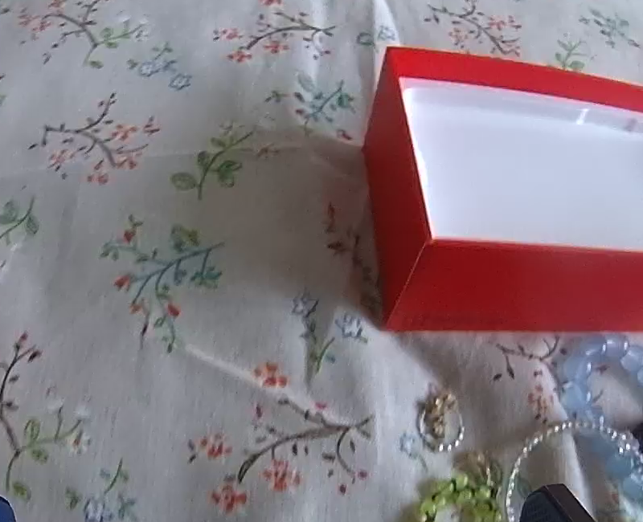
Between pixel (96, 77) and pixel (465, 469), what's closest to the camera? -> Pixel (465, 469), it seems.
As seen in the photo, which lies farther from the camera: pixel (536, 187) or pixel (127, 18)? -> Pixel (127, 18) is the more distant one.
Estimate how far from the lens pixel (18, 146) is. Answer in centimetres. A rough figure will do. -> Close to 24 cm.
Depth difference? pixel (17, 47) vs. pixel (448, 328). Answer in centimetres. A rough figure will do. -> It's 6 cm farther away.
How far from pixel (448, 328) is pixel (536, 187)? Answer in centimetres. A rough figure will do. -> My estimate is 7 cm.
